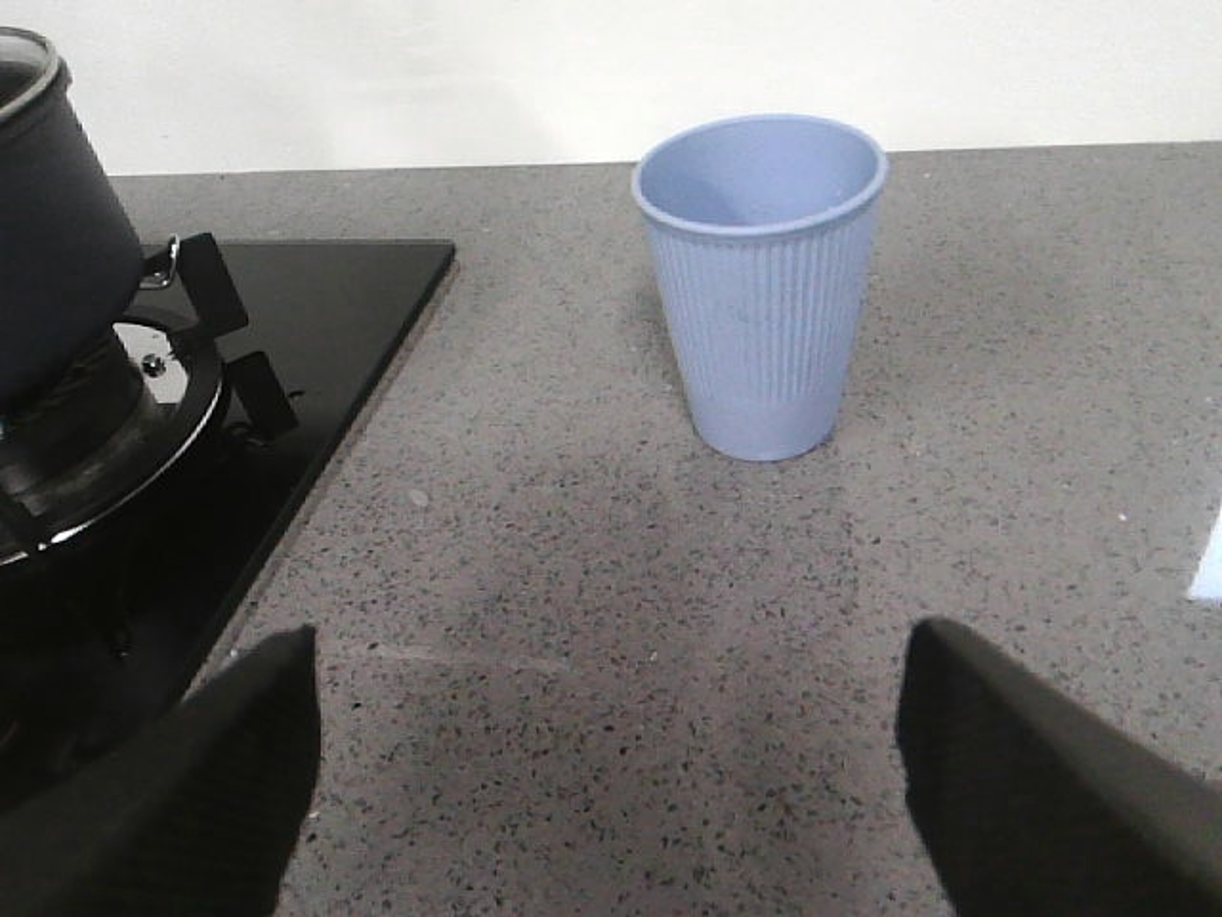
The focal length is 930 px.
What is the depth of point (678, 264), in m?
0.296
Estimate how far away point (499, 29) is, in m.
0.534
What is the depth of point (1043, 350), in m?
0.384
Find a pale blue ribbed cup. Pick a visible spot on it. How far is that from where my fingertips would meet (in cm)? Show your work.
Where the fingertips would meet: pixel (623, 692), depth: about 11.7 cm
Pale blue ribbed cup: pixel (757, 201), depth: about 34.4 cm
Forward = object depth - fingertip depth = 34.4 - 11.7 = 22.7 cm
Right of the fingertips: about 5.0 cm
Down from the fingertips: about -11.9 cm
Distance = sqrt(forward^2 + right^2 + down^2) = sqrt(22.7^2 + 5.0^2 + (-11.9)^2) = 26.1 cm
